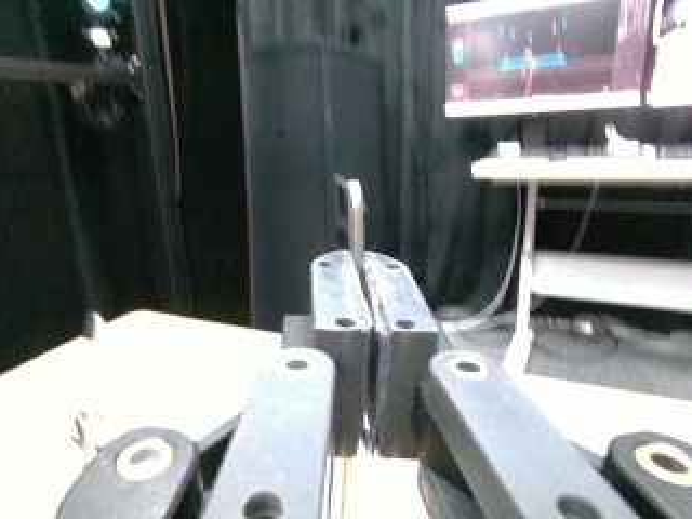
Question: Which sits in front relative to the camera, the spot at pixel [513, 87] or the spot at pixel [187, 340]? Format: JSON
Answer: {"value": "spot at pixel [187, 340]"}

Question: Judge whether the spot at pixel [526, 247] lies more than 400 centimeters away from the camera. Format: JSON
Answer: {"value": false}

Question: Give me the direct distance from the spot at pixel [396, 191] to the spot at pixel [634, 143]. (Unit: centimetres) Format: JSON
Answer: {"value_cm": 91}

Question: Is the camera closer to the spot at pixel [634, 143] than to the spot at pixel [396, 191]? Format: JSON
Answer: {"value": true}

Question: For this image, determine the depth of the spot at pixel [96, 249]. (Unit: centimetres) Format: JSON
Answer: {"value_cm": 138}

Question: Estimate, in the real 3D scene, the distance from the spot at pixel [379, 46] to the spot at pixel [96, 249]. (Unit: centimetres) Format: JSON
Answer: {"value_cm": 139}

